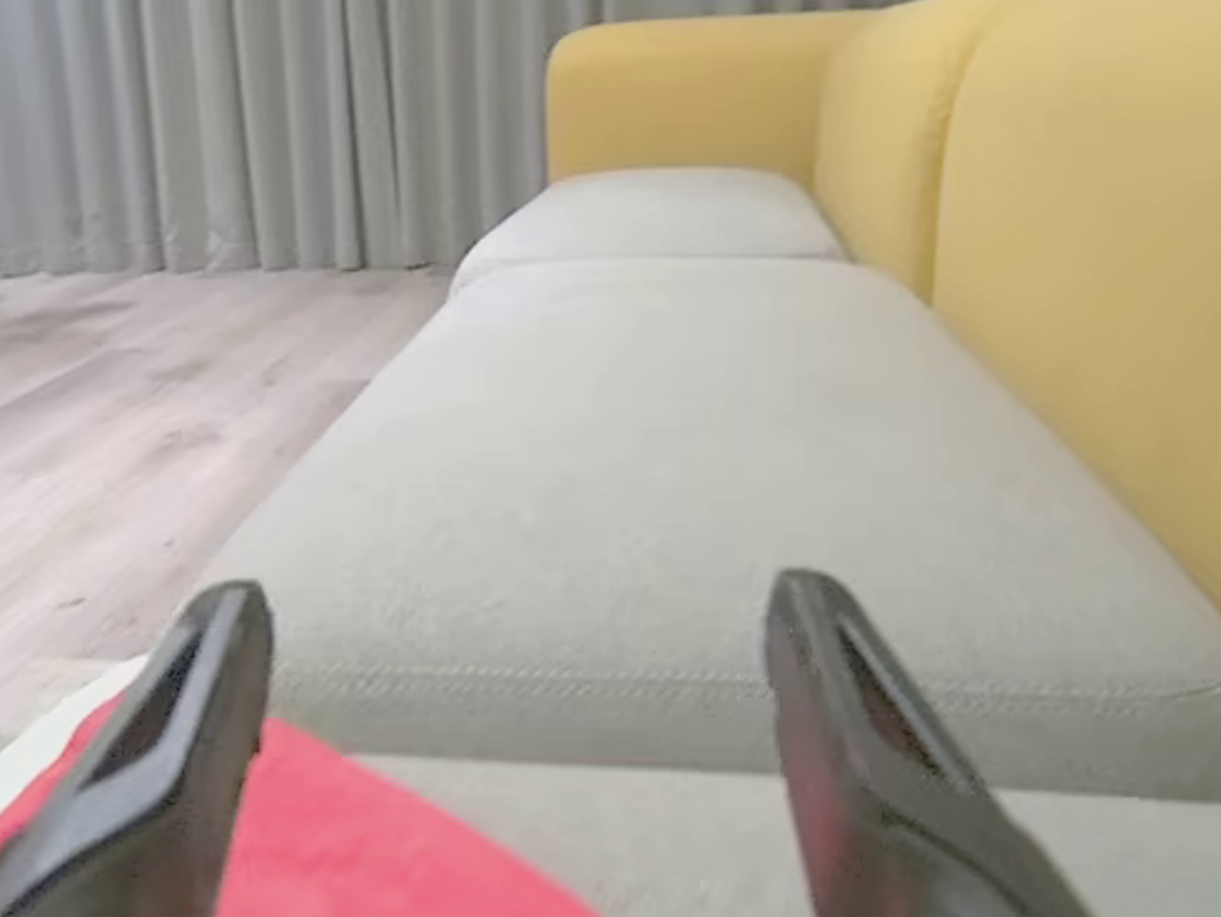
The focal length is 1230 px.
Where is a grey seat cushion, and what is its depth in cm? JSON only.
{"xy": [651, 434], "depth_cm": 78.4}
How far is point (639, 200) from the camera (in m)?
2.129
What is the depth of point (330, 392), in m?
2.349
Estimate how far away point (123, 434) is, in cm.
214.3
